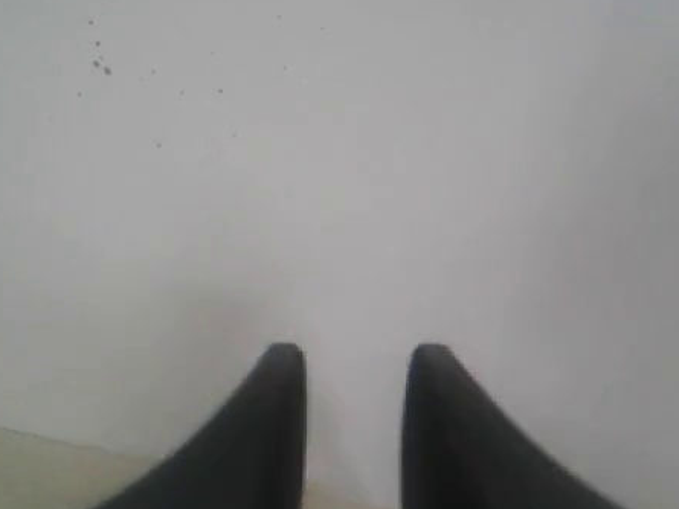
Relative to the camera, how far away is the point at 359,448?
0.828 m

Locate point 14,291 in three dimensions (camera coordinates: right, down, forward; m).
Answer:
(-0.275, 0.031, 0.635)

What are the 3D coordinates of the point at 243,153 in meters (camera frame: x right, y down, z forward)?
(-0.088, -0.093, 0.672)

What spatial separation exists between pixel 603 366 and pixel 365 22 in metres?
0.538

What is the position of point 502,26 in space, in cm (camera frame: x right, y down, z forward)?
(16.5, -23.0, 73.1)

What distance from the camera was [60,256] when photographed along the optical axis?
0.640 meters

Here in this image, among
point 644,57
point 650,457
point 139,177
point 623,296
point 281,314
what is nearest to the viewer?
point 139,177

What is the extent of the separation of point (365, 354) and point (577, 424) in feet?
1.101

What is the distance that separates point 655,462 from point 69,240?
82.9 centimetres

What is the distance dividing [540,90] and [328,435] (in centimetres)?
43.5

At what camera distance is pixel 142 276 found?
0.672m

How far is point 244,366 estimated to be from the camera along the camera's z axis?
2.431 feet

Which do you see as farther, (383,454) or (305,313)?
(383,454)

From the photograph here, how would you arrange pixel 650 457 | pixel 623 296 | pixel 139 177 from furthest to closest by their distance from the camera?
pixel 650 457
pixel 623 296
pixel 139 177

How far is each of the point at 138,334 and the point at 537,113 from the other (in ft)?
1.530

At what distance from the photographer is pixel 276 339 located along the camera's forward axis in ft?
2.445

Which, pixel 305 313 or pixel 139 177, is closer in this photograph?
pixel 139 177

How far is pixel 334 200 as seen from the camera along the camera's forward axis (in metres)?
0.721

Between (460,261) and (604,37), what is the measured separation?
288 millimetres

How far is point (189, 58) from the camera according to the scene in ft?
2.062

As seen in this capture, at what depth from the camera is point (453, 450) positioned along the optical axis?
0.098 meters

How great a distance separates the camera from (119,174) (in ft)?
2.088

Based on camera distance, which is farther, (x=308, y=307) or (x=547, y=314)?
(x=547, y=314)
